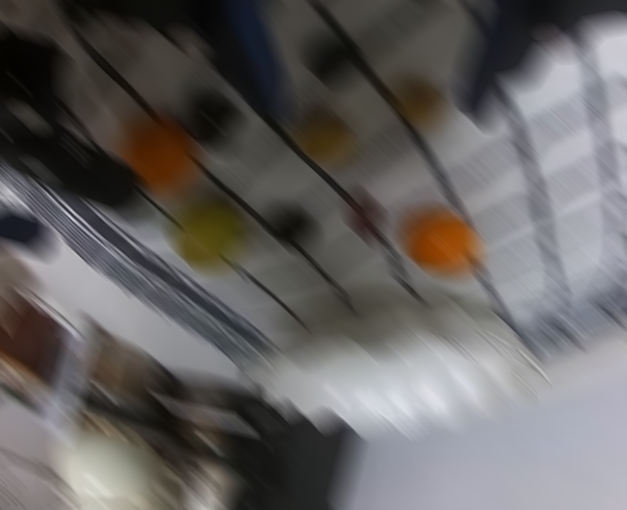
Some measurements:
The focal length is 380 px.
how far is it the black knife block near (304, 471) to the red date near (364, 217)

35.0 cm

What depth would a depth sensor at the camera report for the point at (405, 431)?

53.0 cm

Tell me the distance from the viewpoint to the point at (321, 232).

27.0 cm

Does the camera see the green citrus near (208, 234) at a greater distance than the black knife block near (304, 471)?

no

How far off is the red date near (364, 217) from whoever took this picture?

23.8 cm

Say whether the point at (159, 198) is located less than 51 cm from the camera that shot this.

yes

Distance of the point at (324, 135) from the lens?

18.5 cm

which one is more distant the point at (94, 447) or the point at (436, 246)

the point at (94, 447)

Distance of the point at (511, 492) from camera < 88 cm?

yes

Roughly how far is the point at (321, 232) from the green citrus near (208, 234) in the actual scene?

8.0 cm

